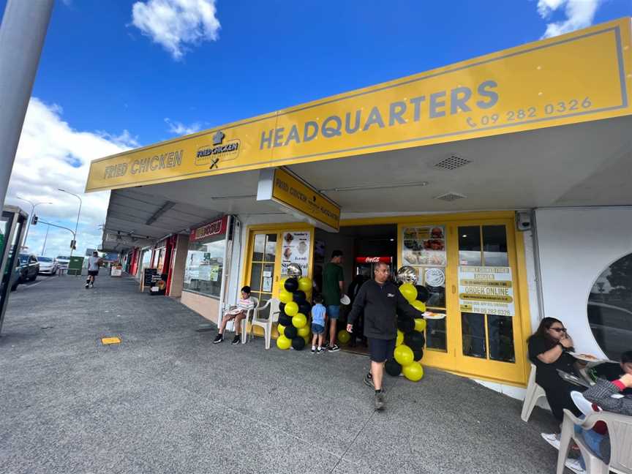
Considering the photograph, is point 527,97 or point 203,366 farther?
point 203,366

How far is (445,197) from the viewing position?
3.32m

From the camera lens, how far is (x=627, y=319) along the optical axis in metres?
2.88

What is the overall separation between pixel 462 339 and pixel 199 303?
6.73 meters

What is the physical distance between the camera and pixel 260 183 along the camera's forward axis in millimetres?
2768

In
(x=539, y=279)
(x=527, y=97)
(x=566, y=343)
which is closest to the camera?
(x=527, y=97)

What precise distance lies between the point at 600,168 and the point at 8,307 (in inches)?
429

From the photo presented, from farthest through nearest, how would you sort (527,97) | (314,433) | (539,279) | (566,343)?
1. (539,279)
2. (566,343)
3. (314,433)
4. (527,97)

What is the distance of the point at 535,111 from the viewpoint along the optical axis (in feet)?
5.35

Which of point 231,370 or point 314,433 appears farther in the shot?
point 231,370

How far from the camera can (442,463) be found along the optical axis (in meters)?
1.88

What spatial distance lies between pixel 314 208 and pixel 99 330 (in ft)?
15.3

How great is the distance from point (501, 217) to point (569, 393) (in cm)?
221

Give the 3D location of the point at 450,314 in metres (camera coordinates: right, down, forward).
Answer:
(1.98, 1.13, 3.77)

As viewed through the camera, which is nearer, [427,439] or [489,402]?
[427,439]

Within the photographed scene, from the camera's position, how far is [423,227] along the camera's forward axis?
4.14 metres

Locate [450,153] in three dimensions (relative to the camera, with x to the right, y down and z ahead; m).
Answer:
(1.16, -0.72, 2.21)

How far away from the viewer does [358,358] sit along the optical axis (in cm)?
407

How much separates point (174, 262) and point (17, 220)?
7210mm

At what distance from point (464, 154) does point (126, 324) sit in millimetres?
6582

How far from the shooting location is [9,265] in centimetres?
414

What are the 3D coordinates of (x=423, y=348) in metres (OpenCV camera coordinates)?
(1.63, 1.68, 3.86)

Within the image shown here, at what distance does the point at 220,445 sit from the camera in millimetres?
1907
